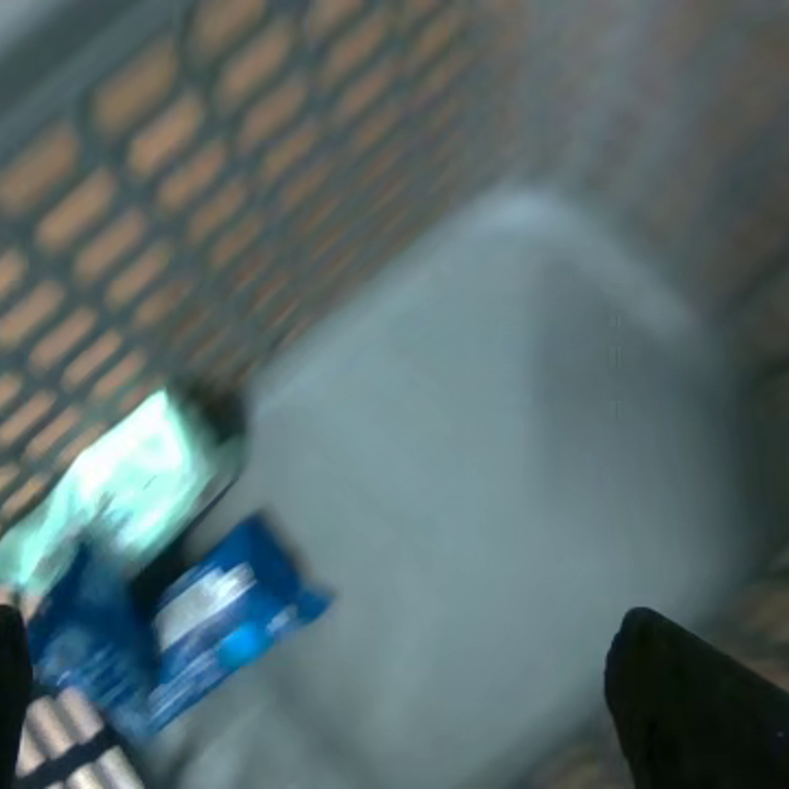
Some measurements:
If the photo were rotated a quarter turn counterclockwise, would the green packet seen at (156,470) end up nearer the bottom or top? bottom
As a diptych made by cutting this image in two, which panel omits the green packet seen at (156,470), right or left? right
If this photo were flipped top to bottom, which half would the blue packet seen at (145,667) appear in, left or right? left
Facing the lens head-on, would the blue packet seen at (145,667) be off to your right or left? right
